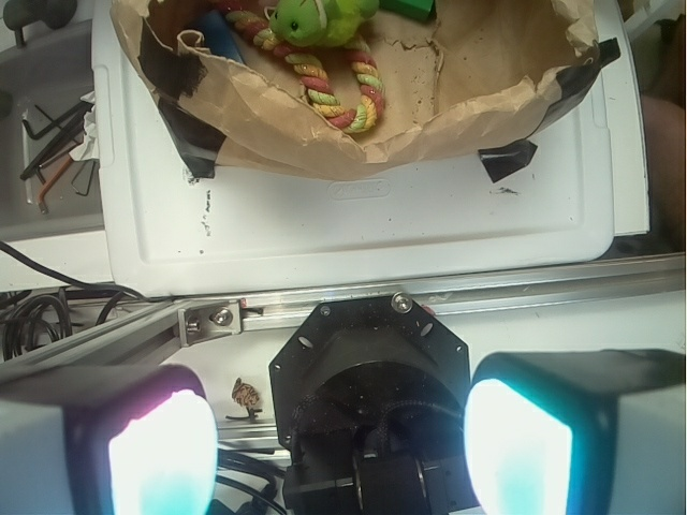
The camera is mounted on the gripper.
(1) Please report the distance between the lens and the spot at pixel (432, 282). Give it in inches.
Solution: Approximately 10.7 inches
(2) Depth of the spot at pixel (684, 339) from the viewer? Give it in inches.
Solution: Approximately 10.5 inches
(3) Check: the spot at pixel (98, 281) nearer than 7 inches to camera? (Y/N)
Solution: N
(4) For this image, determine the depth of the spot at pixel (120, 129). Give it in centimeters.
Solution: Approximately 27.4 centimeters
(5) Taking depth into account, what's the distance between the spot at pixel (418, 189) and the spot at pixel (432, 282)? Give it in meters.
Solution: Approximately 0.073 meters
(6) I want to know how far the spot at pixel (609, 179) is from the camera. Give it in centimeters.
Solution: Approximately 26.3 centimeters
